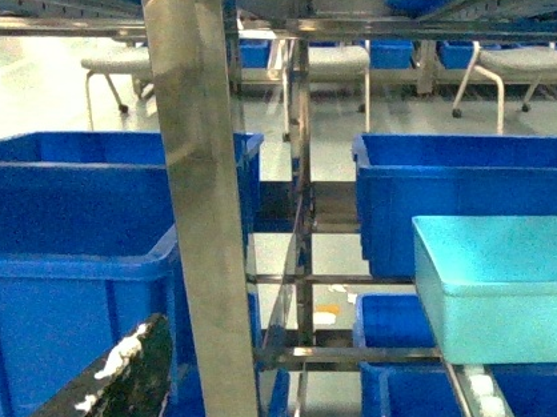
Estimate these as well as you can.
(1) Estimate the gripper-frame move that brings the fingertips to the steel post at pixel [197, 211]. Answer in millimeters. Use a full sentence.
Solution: Shift 89 millimeters to the left, 80 millimeters down and 177 millimeters forward.
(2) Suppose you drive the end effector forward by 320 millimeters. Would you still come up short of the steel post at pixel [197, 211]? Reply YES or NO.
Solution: NO.
